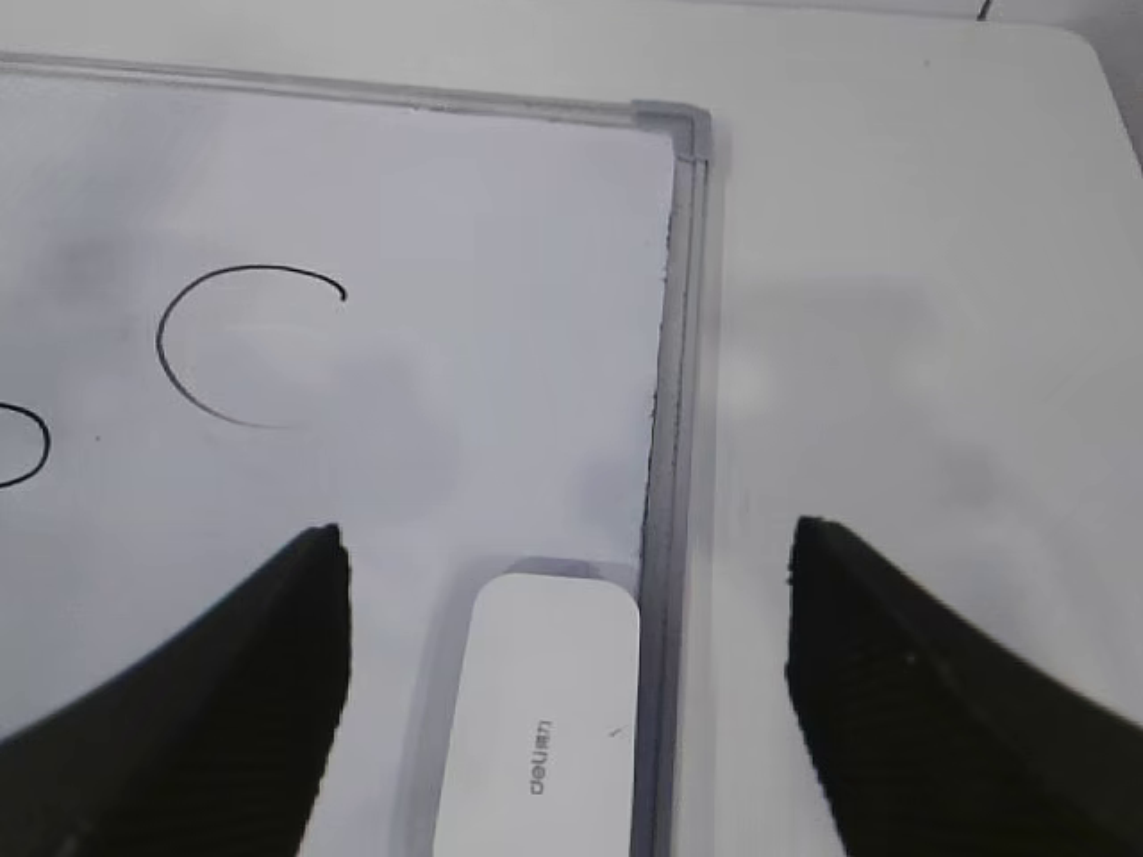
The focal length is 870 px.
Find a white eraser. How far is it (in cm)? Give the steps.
Position in the image: (542, 748)
Edges: (457, 713), (635, 722)
Span in pixels = sqrt((635 - 457)^2 + (722 - 713)^2) = 178 px
Physical span ≈ 6.0 cm
Distance from the camera = focal length * physical span / span in pixels = 870 * 6.0 / 178 = 29.3 cm
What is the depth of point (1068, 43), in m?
0.556
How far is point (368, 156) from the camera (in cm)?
49.1
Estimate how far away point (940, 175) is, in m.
0.491
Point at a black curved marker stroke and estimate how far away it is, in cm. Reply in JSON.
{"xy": [288, 268], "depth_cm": 44.5}
